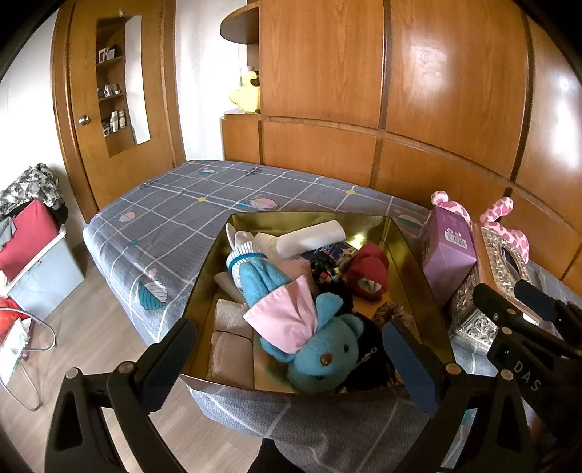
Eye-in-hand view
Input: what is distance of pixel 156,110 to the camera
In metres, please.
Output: That's 1.282 m.
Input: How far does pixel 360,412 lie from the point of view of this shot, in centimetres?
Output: Looks like 17.6 cm.
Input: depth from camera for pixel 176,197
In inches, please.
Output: The camera is 21.6 in from pixel 176,197.
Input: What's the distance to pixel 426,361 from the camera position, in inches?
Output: I'd say 2.7 in.
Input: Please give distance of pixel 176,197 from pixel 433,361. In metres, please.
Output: Around 0.637 m, point to point.
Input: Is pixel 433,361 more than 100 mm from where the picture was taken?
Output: Nope.
